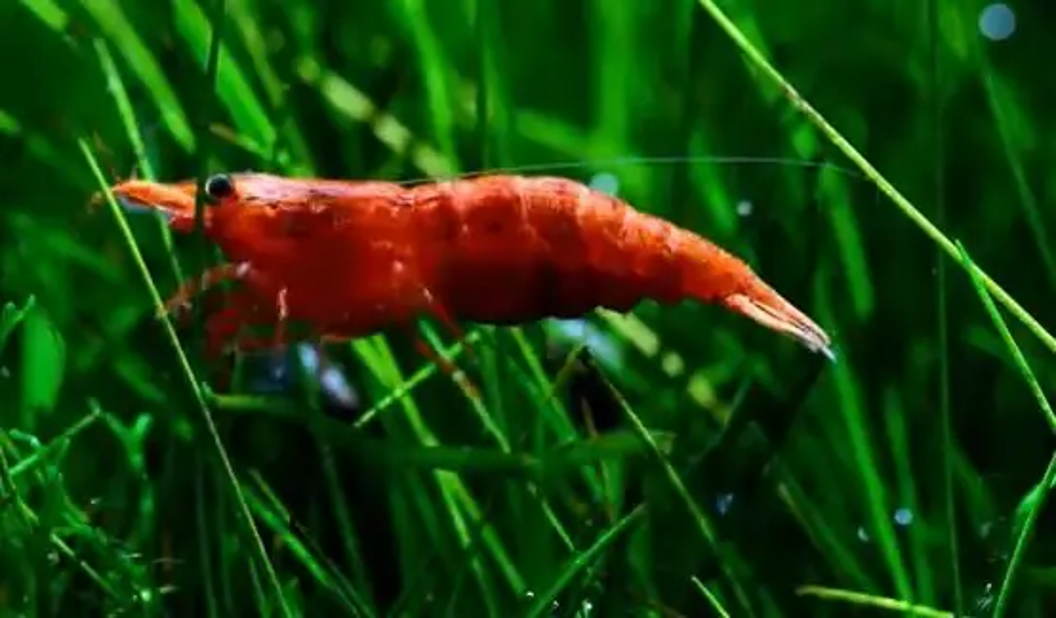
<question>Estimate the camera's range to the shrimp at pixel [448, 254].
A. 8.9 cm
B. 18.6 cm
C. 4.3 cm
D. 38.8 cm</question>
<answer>A. 8.9 cm</answer>
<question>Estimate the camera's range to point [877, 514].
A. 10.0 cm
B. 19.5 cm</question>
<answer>A. 10.0 cm</answer>
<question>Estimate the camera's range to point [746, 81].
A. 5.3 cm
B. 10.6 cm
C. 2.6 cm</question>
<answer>B. 10.6 cm</answer>
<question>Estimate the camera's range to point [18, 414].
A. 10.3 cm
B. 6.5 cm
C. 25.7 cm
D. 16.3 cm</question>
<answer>A. 10.3 cm</answer>
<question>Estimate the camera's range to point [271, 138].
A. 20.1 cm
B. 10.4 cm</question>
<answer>B. 10.4 cm</answer>
